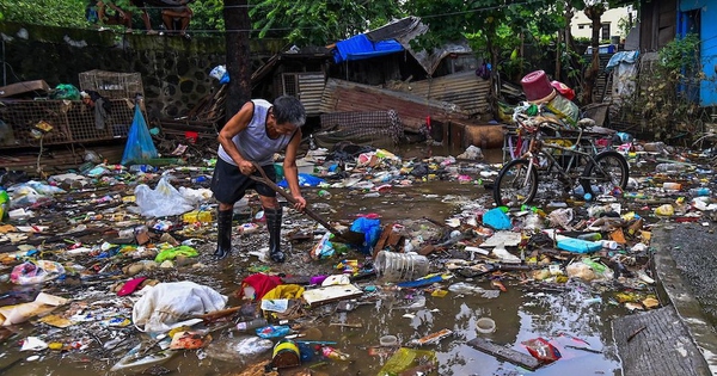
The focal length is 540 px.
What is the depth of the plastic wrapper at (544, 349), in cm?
286.3
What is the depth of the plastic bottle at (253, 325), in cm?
324.8
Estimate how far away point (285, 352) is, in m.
2.760
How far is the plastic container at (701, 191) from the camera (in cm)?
637.9
